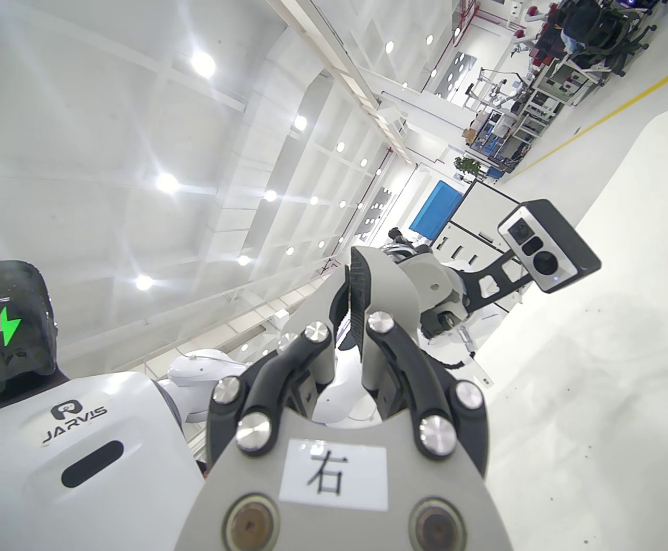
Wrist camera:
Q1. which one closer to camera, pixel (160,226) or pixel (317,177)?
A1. Pixel (160,226).

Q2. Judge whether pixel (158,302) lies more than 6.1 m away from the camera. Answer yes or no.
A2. No.

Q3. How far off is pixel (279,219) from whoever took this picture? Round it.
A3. 5.1 m.

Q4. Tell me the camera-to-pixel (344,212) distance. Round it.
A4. 6.9 m.

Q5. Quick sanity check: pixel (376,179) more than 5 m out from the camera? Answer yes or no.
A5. Yes.

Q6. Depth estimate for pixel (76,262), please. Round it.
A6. 2.8 m.

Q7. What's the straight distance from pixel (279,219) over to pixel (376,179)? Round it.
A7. 3.3 m.

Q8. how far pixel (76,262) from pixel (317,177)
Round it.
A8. 4.2 m.

